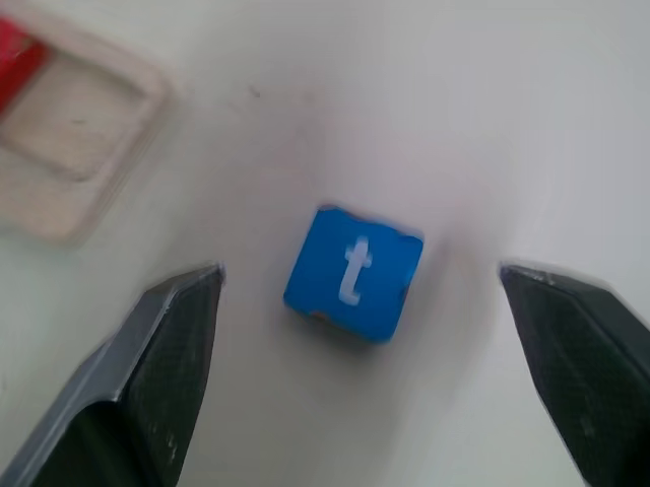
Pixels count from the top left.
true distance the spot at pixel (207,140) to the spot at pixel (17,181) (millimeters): 53
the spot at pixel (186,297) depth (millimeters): 76
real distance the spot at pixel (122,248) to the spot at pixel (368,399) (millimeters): 79
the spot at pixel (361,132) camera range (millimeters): 122
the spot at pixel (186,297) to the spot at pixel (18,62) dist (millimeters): 99
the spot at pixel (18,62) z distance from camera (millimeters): 117
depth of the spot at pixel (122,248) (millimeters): 112
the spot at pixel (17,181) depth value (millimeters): 110
